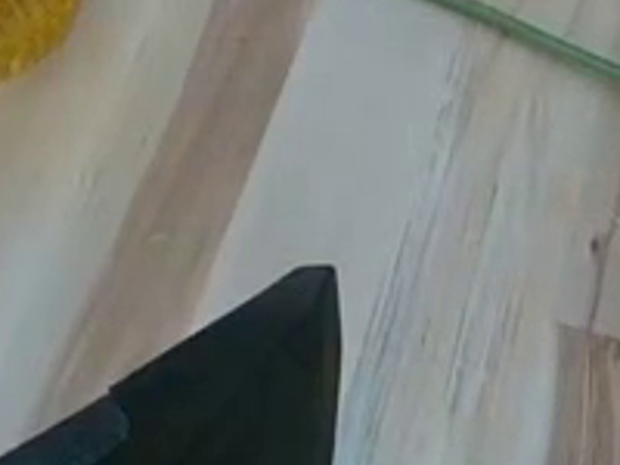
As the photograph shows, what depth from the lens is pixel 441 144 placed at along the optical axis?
0.909ft

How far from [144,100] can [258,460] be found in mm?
221

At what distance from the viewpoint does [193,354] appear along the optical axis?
87 mm

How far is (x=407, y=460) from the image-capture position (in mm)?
250

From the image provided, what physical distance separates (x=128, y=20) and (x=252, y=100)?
46 millimetres

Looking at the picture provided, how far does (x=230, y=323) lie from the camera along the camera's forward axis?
9.3 centimetres

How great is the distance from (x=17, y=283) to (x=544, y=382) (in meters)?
0.138

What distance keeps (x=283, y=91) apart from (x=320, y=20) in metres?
0.025

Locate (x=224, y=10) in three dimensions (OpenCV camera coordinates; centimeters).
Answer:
(-2.4, -6.5, 29.8)

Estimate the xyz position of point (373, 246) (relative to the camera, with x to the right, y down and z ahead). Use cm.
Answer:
(1.8, 0.3, 26.9)

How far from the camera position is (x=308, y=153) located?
11.03 inches

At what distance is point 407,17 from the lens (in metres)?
0.291

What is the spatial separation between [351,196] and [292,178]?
0.056ft

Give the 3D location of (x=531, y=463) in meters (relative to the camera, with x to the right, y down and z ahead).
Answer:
(0.055, 0.057, 0.247)

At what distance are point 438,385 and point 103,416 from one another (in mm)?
187

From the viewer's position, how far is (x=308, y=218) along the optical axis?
274mm

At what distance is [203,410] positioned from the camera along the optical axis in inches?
2.97

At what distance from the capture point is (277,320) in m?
0.093
